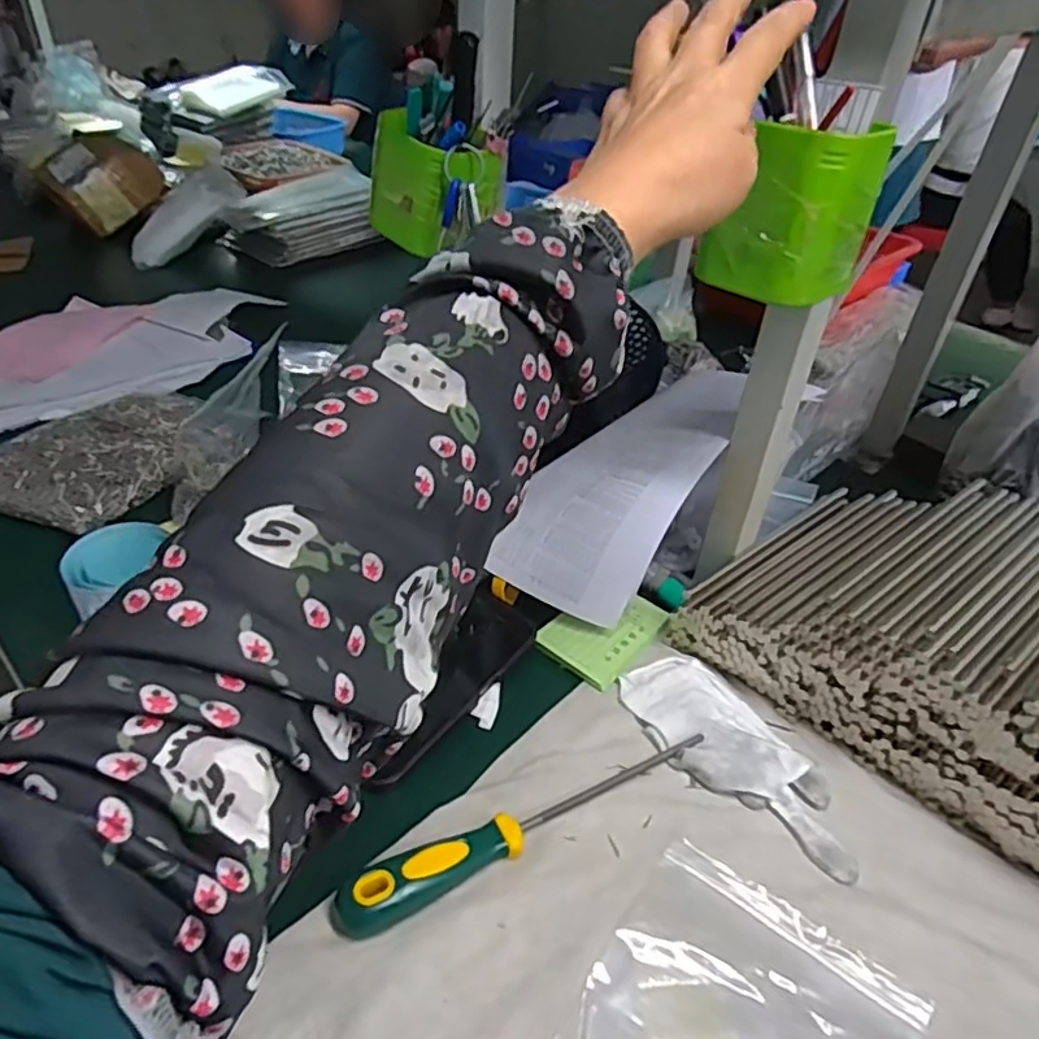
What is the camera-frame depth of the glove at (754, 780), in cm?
48.5
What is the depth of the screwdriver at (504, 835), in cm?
43.6
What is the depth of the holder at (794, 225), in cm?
38.2
